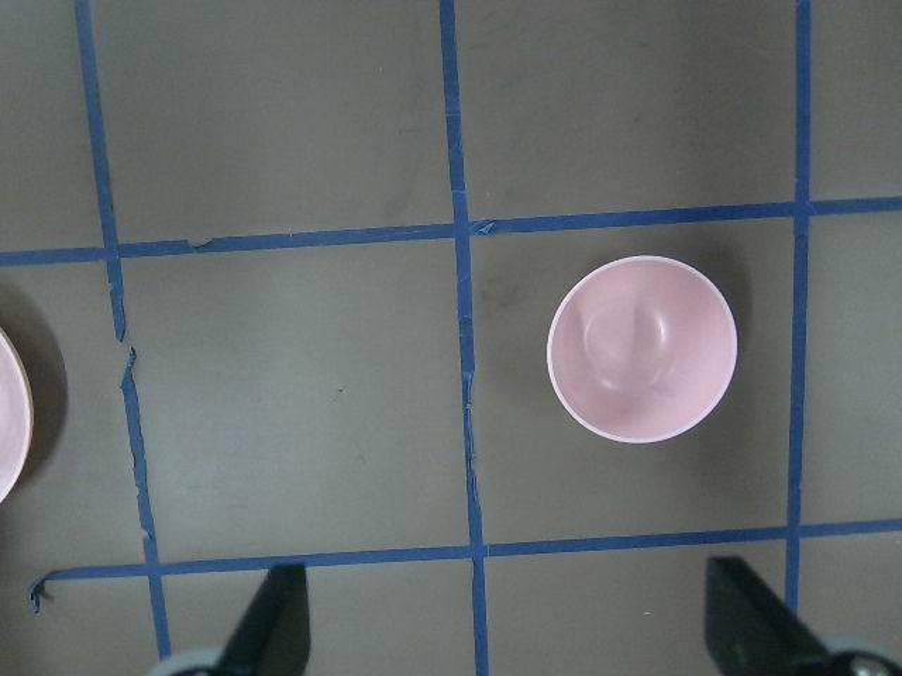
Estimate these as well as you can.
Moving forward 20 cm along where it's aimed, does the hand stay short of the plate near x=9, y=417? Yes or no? yes
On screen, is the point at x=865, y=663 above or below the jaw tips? below
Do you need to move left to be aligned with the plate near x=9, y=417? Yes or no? yes
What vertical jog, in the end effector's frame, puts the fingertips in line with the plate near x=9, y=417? down by 2.8 cm
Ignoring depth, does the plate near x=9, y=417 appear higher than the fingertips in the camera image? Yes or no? yes
